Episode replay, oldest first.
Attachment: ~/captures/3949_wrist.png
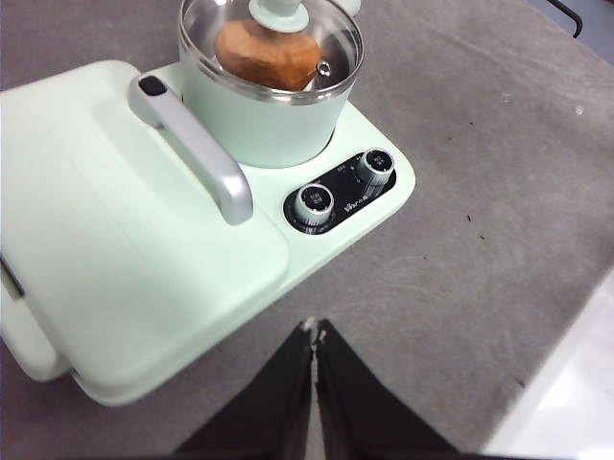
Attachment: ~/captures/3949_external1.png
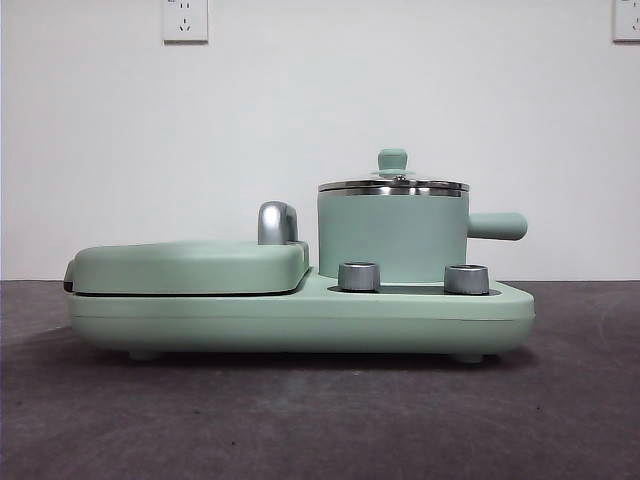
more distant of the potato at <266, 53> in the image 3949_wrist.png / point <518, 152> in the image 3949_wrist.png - point <518, 152> in the image 3949_wrist.png
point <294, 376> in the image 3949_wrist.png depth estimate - 3.5 in
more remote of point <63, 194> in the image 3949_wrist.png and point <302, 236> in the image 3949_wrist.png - point <302, 236> in the image 3949_wrist.png
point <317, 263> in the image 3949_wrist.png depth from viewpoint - 14.4 in
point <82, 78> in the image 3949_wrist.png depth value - 15.0 in
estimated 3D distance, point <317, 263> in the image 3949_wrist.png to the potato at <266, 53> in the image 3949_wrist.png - 7.1 in
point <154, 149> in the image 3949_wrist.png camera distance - 14.0 in
